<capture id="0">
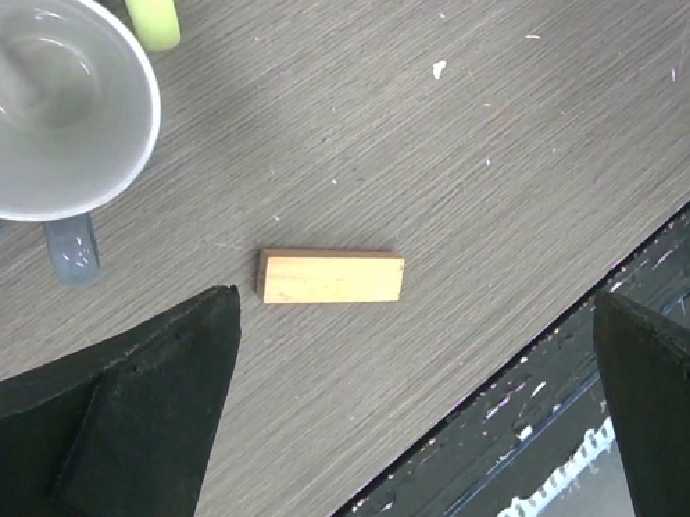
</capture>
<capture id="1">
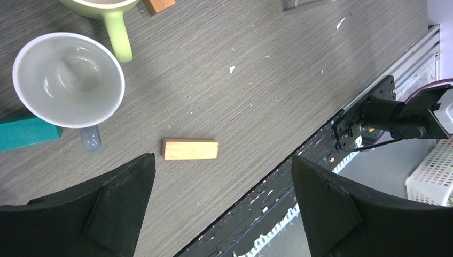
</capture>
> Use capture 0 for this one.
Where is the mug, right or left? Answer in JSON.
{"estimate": "left"}
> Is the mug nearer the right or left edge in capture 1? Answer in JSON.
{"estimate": "left"}
